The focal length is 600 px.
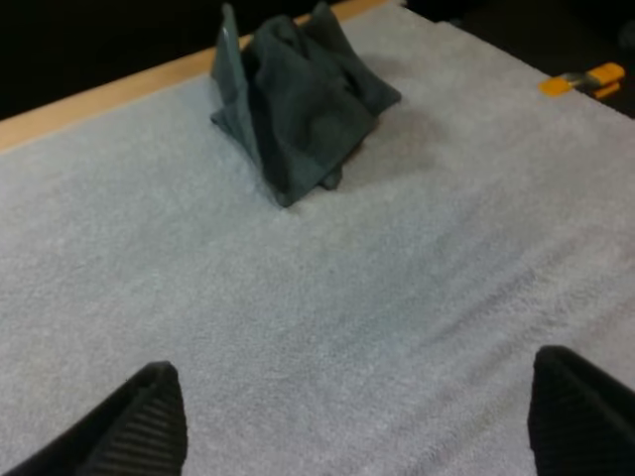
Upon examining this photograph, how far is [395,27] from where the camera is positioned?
29.30 inches

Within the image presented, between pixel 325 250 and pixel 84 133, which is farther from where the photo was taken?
pixel 84 133

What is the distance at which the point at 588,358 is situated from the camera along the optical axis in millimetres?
454

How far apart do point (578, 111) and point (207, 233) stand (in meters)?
0.415

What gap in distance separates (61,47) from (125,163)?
210 millimetres

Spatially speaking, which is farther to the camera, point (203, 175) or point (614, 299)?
point (203, 175)

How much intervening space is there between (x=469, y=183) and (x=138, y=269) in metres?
0.311

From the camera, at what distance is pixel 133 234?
0.528 m

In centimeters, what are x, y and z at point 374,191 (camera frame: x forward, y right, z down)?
(56.7, 4.2, -5.4)

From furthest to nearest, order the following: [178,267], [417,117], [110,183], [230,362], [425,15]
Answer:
[425,15]
[417,117]
[110,183]
[178,267]
[230,362]

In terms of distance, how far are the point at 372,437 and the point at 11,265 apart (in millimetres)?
326

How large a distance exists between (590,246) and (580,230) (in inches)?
0.73

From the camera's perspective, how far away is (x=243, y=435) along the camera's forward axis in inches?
16.09

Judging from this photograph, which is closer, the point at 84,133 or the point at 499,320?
the point at 499,320

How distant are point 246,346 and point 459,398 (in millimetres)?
160

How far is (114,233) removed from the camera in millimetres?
529

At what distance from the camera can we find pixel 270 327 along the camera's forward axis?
18.38 inches

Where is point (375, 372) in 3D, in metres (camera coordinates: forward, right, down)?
(0.442, 0.033, 0.090)

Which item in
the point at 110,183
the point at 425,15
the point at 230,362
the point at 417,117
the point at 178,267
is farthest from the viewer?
the point at 425,15

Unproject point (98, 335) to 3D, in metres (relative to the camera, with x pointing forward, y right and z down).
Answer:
(0.460, -0.175, 0.066)

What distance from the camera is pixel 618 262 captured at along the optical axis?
0.518 metres

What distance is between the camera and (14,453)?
0.397 meters

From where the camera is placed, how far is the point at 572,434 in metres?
0.087
